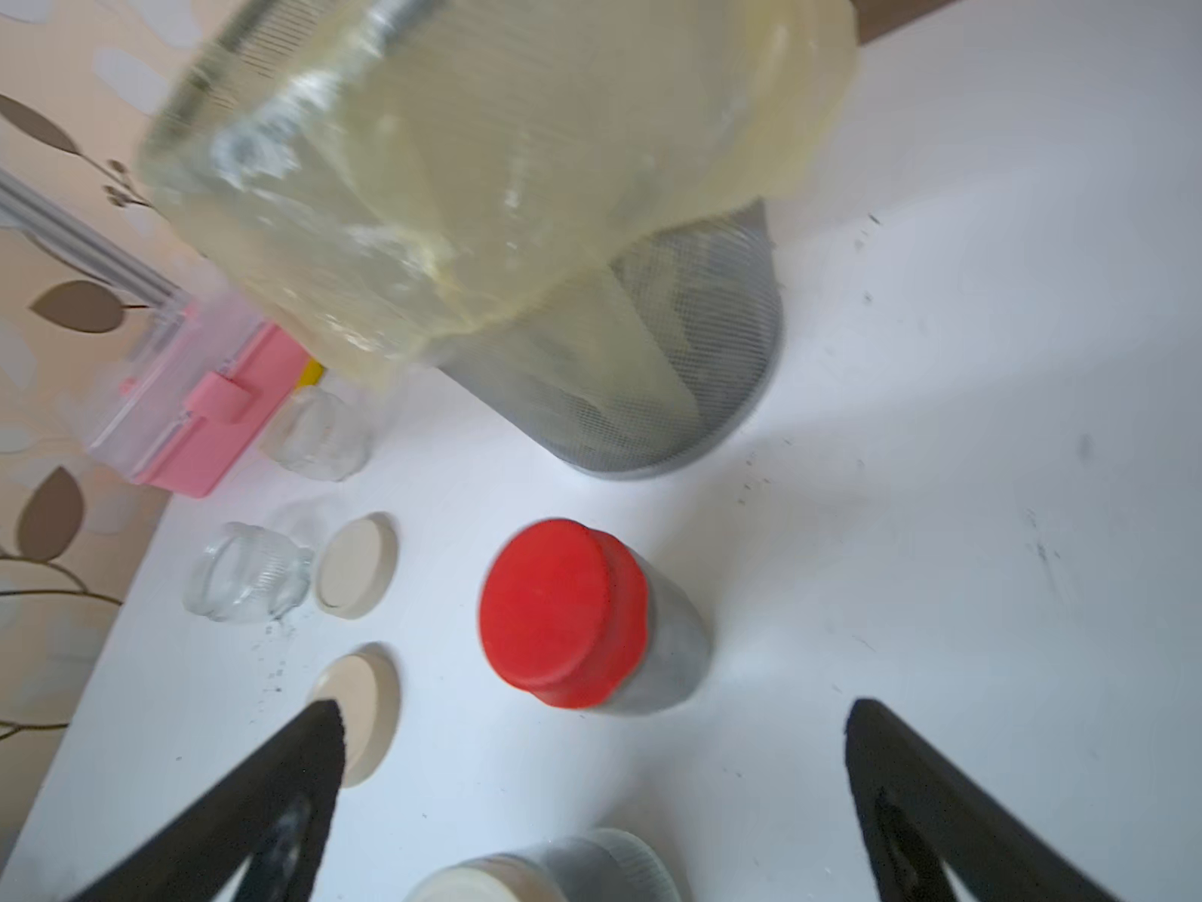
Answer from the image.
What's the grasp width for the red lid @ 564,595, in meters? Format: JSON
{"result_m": 0.072}
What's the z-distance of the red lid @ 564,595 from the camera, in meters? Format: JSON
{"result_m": 0.203}
